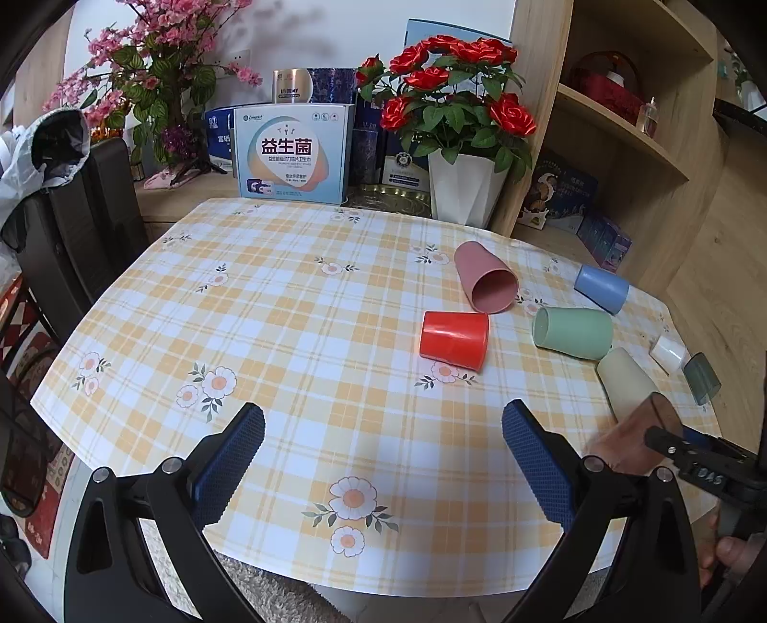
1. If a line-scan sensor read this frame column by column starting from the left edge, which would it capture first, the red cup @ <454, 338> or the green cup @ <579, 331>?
the red cup
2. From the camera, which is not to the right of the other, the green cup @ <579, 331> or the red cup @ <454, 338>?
the red cup
